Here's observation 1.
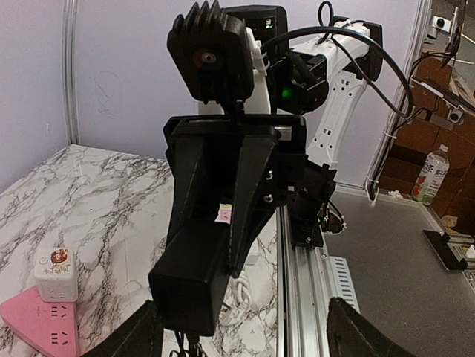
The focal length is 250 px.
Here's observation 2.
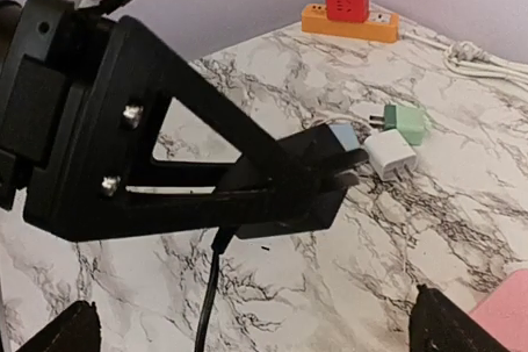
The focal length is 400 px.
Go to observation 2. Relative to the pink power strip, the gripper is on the left.
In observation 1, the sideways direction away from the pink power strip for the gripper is right.
